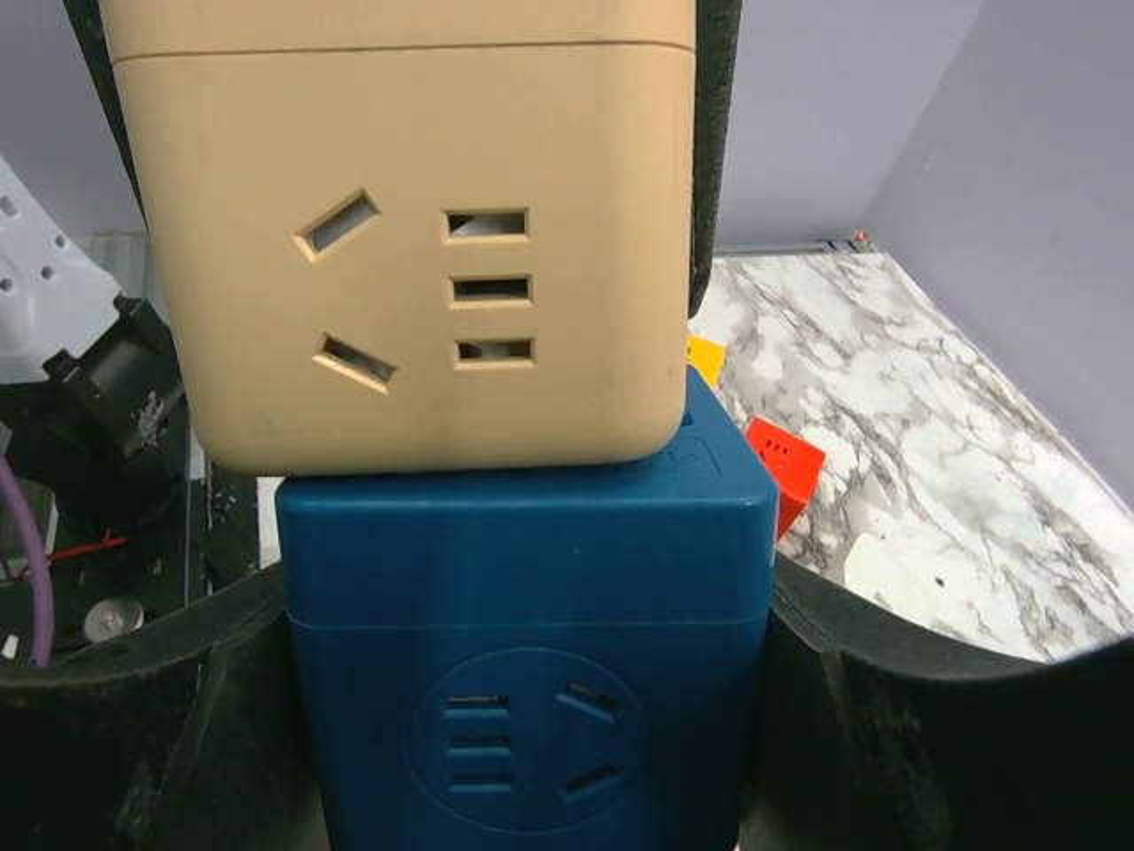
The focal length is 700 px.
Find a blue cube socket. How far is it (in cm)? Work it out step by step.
Pixel: (528, 642)
Endpoints: (289, 610), (768, 610)
Size in the image = 768 - 289 = 479 px
True size ≈ 5.6 cm
Distance from the camera = focal length · true size / size in the image = 700 · 5.6 / 479 = 8.2 cm
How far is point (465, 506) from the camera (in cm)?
7.5
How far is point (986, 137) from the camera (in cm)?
70.8
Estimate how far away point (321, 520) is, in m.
0.07
